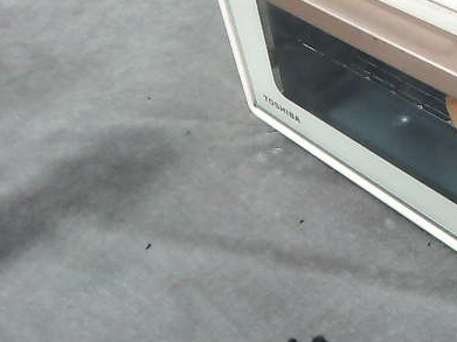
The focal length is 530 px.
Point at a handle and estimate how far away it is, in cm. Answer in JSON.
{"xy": [436, 56], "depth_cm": 22.5}
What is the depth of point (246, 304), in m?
0.384
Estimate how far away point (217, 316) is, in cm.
38.1
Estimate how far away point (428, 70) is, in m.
0.227
